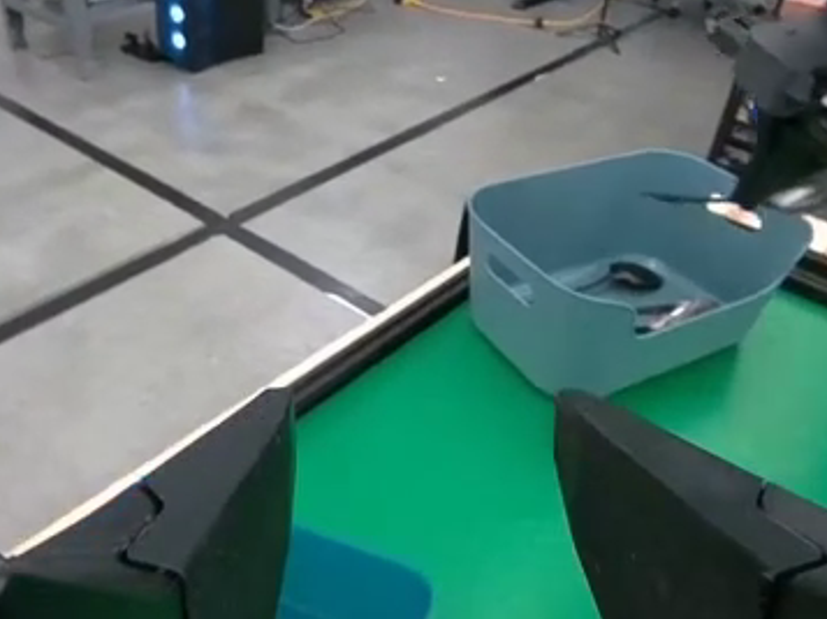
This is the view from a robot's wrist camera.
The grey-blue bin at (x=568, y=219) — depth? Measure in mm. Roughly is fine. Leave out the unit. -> 712
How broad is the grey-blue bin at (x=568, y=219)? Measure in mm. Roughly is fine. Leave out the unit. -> 293
